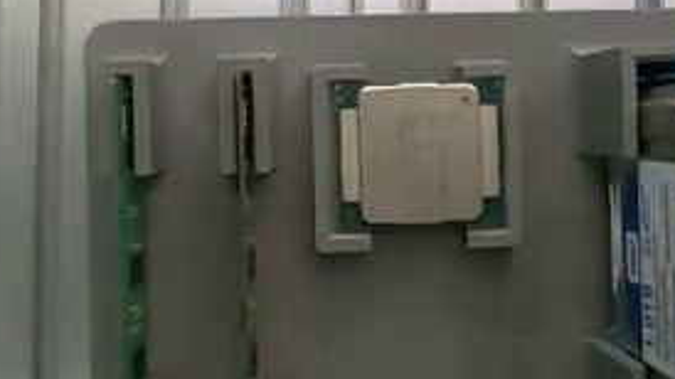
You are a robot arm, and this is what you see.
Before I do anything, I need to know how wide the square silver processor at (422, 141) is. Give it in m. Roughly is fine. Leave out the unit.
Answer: 0.04
